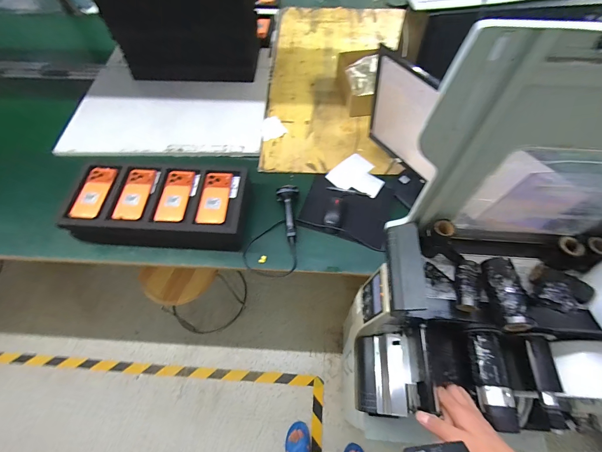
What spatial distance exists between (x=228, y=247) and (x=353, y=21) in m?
1.213

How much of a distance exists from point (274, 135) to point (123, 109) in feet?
1.900

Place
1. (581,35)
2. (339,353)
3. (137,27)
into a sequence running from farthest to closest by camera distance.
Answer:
1. (339,353)
2. (137,27)
3. (581,35)

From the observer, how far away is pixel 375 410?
24.31 inches

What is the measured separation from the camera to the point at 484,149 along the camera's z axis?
1.218 feet

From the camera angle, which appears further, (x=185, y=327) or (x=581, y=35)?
(x=185, y=327)

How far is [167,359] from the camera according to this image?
54.19 inches

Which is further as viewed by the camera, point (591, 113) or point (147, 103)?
point (147, 103)

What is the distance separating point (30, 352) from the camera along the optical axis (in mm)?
1413

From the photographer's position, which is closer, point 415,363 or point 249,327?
point 415,363

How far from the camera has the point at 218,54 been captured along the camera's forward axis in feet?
3.728

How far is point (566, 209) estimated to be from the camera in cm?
50.5

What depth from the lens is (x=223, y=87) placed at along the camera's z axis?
1.111 m

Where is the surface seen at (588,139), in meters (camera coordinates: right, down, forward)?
(0.381, -0.115, 0.389)

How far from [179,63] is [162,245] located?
2.361ft

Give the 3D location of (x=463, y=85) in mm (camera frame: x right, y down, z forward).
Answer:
(163, -142, 295)

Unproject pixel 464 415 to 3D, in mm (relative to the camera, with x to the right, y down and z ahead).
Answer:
(237, 274, 424)

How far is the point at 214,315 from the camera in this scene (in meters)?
1.485

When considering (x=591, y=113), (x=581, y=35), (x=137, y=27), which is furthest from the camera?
(x=137, y=27)

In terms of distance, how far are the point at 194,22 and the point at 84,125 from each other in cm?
53.1

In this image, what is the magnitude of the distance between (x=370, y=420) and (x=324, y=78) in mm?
1186

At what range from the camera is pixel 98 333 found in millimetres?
1520

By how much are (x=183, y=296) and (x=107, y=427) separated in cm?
76.3
